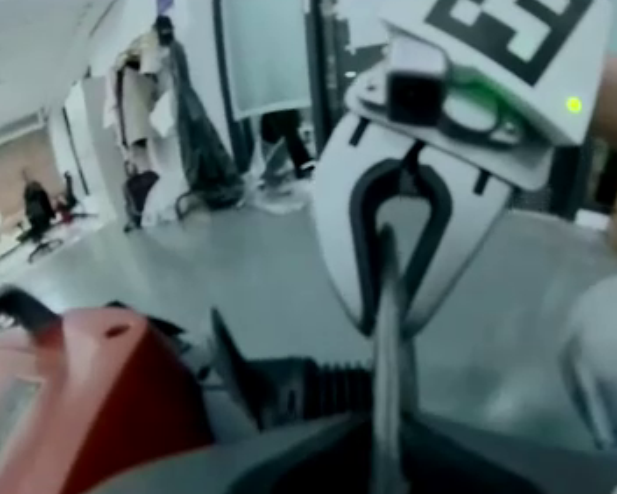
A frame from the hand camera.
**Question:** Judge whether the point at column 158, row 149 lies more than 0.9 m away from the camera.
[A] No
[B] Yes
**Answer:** [B] Yes

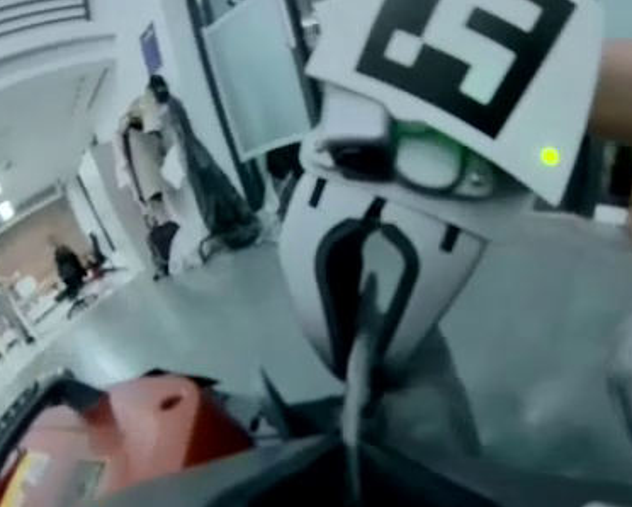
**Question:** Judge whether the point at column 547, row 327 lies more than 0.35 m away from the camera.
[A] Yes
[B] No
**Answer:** [A] Yes

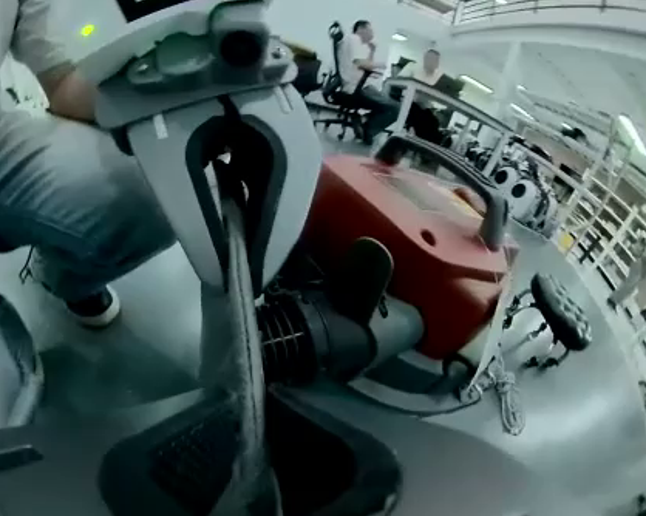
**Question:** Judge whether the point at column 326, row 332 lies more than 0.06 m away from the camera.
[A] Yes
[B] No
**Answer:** [A] Yes

